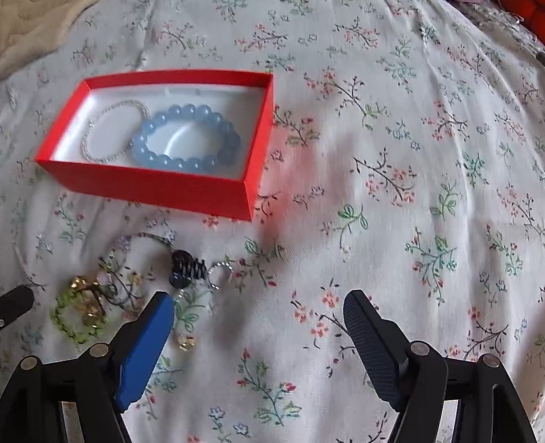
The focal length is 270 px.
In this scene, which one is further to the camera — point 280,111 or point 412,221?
point 280,111

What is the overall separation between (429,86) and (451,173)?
109mm

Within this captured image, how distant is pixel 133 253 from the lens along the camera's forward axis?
181 millimetres

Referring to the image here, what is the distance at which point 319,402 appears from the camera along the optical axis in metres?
0.140

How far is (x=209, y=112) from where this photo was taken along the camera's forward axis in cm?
17.9

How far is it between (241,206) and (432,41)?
0.326 m

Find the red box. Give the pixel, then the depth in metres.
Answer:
(153, 185), 0.162 metres

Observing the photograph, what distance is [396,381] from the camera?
0.207 feet

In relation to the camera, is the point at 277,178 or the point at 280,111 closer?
the point at 277,178

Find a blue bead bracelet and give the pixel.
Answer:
(188, 140)

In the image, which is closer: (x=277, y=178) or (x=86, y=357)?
(x=86, y=357)

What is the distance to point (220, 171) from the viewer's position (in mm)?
166

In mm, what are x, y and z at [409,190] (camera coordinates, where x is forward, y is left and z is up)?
(192, -107, 24)

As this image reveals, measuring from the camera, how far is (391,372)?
0.066 metres

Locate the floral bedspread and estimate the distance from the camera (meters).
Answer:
[413, 160], 0.204 meters

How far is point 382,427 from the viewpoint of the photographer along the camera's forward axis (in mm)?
129

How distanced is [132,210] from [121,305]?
0.244ft

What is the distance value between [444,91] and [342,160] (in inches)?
6.44

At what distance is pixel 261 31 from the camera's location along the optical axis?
261mm

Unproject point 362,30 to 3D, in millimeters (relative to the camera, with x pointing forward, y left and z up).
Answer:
(258, -112, 231)
